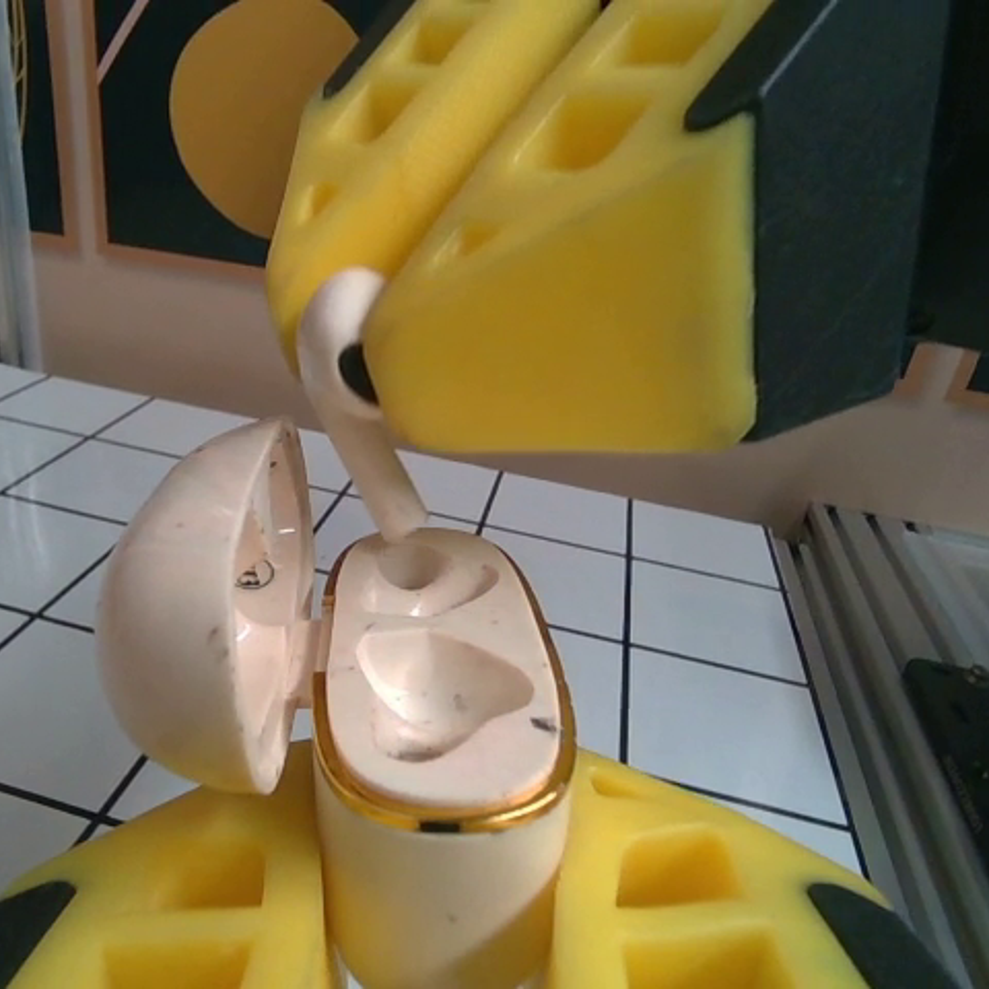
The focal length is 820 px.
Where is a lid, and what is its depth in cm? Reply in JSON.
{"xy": [202, 623], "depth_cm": 5.7}
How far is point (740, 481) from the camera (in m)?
0.664
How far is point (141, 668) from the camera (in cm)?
5.8
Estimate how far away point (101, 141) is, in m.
0.678
